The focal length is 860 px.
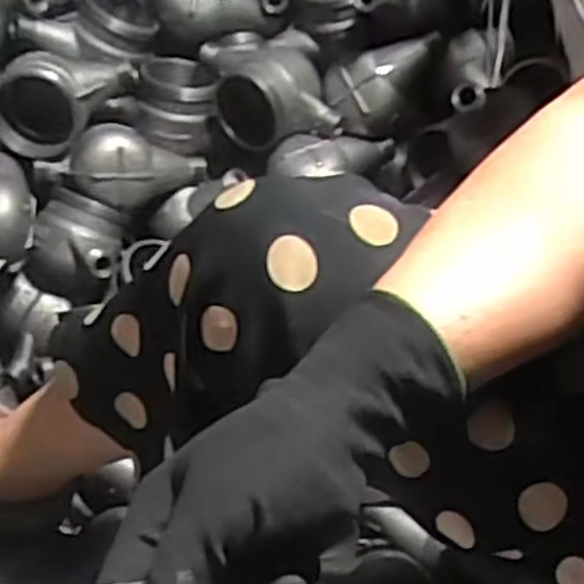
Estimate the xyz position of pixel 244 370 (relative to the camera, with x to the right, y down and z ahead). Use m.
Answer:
(-0.024, 0.041, 0.429)

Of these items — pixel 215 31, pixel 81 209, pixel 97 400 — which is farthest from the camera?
pixel 215 31

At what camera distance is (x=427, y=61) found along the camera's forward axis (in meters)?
0.827

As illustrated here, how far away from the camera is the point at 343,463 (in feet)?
1.097

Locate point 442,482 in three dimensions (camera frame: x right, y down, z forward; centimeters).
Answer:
(7.8, 9.9, 43.5)

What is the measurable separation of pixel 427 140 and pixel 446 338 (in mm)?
534

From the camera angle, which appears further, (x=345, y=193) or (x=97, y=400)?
(x=97, y=400)

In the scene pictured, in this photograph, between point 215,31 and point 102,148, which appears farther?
point 215,31

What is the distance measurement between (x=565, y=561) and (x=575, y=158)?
0.211 metres

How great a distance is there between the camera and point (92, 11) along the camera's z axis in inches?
32.96

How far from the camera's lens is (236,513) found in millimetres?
305

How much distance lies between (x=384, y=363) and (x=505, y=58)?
57.6 cm

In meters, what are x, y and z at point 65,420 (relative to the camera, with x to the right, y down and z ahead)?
(-0.166, 0.096, 0.626)

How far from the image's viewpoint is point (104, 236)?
32.02 inches

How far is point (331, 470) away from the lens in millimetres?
329

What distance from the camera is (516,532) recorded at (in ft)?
1.453

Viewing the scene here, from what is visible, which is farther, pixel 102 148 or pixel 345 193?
pixel 102 148

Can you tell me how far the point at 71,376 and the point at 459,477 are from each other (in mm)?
251

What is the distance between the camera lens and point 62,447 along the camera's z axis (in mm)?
638

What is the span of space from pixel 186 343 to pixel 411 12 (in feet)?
1.582

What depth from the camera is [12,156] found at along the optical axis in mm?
799

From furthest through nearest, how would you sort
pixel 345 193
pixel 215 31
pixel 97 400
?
pixel 215 31 > pixel 97 400 > pixel 345 193

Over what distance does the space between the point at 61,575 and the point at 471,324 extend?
0.504m
